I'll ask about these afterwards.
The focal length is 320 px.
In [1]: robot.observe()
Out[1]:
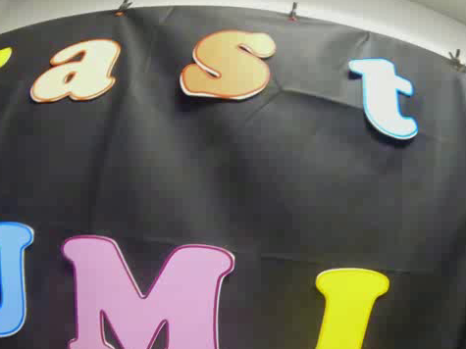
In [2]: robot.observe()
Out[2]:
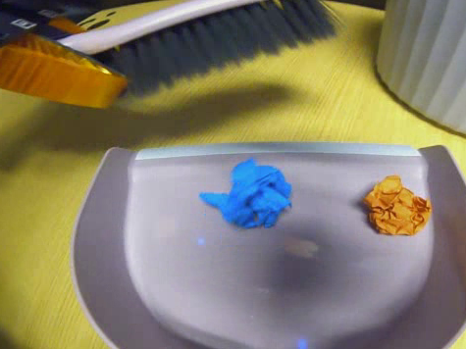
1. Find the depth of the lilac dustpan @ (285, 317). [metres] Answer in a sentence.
Relative to the camera, the lilac dustpan @ (285, 317) sits at a depth of 0.151 m.
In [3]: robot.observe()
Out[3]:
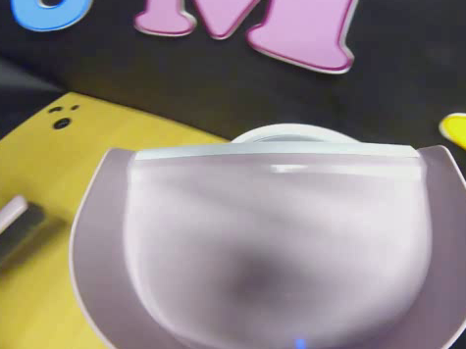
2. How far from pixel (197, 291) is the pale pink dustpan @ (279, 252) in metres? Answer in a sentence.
A straight line from the pale pink dustpan @ (279, 252) to pixel (197, 291) would be 0.053 m long.
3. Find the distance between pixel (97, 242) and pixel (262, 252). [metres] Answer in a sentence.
Pixel (262, 252) lies at a distance from pixel (97, 242) of about 0.095 m.
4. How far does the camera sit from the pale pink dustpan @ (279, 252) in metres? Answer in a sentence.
Seen from the camera, the pale pink dustpan @ (279, 252) lies at a depth of 0.168 m.
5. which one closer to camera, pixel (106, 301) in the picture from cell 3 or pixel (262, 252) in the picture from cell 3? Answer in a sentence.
Depth-wise, of pixel (106, 301) in the picture from cell 3 and pixel (262, 252) in the picture from cell 3, the nearer is pixel (106, 301) in the picture from cell 3.
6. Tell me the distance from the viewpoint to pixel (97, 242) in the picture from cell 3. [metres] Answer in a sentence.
Looking through the camera, pixel (97, 242) in the picture from cell 3 is about 0.164 m away.
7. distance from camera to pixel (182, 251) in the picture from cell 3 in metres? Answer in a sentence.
The distance between the camera and pixel (182, 251) in the picture from cell 3 comes out to 0.177 m.
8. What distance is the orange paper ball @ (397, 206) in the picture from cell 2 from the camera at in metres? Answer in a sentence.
The distance between the lens and the orange paper ball @ (397, 206) in the picture from cell 2 is 0.165 m.
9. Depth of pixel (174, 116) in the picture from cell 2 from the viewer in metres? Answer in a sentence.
The camera is separated from pixel (174, 116) in the picture from cell 2 by 0.293 m.
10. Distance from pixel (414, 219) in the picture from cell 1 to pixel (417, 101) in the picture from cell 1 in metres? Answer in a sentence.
Pixel (414, 219) in the picture from cell 1 lies at a distance from pixel (417, 101) in the picture from cell 1 of about 0.361 m.
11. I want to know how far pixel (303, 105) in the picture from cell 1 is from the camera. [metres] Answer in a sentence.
In camera coordinates, pixel (303, 105) in the picture from cell 1 has a depth of 0.662 m.
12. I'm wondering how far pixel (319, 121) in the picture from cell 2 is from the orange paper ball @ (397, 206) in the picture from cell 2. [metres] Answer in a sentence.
Measured point to point, the orange paper ball @ (397, 206) in the picture from cell 2 and pixel (319, 121) in the picture from cell 2 are 0.118 m apart.
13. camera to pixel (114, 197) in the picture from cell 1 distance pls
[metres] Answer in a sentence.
From where the picture was taken, pixel (114, 197) in the picture from cell 1 is about 0.599 m away.
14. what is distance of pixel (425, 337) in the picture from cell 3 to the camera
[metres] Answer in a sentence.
The picture puts pixel (425, 337) in the picture from cell 3 at a depth of 0.106 m.
